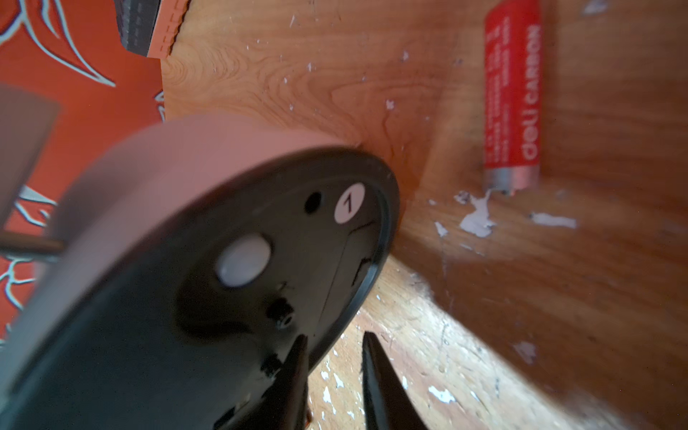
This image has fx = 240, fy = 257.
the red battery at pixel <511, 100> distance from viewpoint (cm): 6.6
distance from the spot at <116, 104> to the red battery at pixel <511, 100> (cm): 63.0
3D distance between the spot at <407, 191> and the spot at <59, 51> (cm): 60.9
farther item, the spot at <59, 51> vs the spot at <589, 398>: spot at <59, 51>
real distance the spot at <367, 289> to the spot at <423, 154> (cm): 6.7
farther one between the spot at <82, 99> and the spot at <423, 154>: spot at <82, 99>
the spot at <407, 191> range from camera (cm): 10.7
